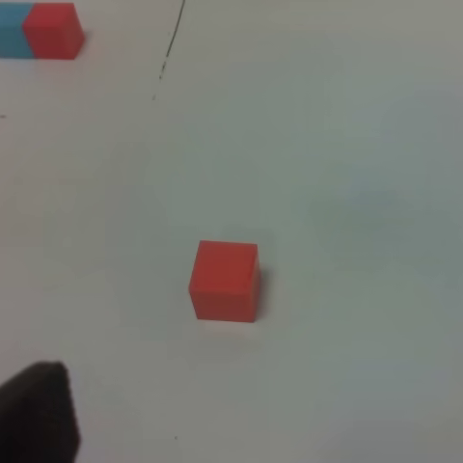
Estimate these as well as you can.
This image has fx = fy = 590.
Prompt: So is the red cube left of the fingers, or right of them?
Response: Left

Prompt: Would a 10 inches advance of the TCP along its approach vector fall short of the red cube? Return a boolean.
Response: False

